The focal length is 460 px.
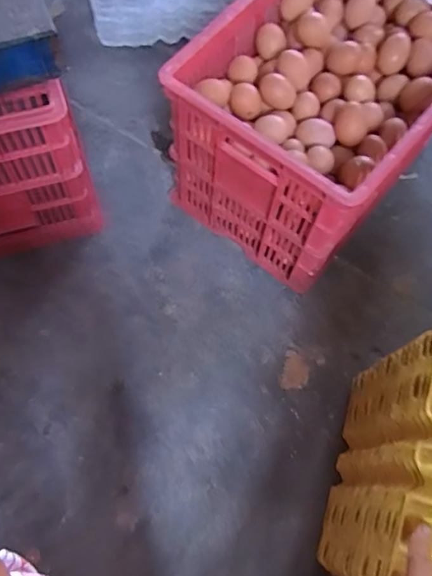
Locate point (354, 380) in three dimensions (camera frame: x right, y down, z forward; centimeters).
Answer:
(22.1, 15.1, 73.1)

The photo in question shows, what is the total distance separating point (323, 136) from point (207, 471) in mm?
517

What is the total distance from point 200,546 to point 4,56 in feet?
2.186

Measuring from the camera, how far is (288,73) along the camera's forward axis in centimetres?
71.6

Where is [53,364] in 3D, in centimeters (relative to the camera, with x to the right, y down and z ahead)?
(-26.2, 12.5, 72.2)

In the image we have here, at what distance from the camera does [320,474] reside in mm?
672

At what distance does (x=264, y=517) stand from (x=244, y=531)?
0.037m

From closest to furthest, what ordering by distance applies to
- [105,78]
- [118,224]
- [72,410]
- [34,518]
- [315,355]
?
[34,518]
[72,410]
[315,355]
[118,224]
[105,78]

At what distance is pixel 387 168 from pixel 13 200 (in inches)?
21.14

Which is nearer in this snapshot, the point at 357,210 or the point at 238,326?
the point at 357,210

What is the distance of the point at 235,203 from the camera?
755 millimetres

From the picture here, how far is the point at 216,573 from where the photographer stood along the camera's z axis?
0.606 m

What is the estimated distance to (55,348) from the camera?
735 mm

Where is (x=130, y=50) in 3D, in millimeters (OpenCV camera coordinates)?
(-181, -485, 1030)

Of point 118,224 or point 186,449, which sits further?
point 118,224

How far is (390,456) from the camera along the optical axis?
20.01 inches

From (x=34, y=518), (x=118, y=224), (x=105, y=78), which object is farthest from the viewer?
(x=105, y=78)

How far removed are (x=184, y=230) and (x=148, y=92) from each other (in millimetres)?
336

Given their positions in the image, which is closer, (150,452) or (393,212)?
(150,452)

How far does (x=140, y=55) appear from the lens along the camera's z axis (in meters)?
1.038

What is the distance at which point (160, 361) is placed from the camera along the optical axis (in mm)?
732

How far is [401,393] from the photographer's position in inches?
21.34

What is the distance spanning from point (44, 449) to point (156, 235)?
0.407 meters
